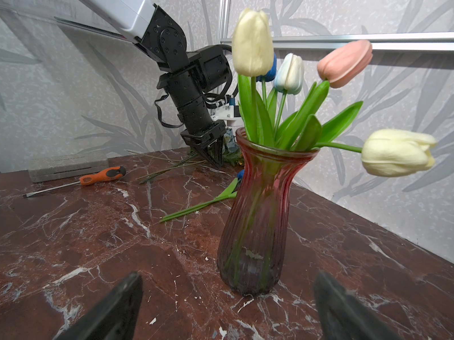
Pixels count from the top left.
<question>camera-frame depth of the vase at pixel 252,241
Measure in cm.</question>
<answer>24.7</answer>
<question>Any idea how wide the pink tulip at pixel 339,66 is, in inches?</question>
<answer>1.2</answer>
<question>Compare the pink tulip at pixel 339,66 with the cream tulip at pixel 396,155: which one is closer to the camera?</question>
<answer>cream tulip</answer>
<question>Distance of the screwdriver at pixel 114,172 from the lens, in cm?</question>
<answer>49.9</answer>
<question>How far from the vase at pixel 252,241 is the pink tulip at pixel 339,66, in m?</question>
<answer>0.204</answer>
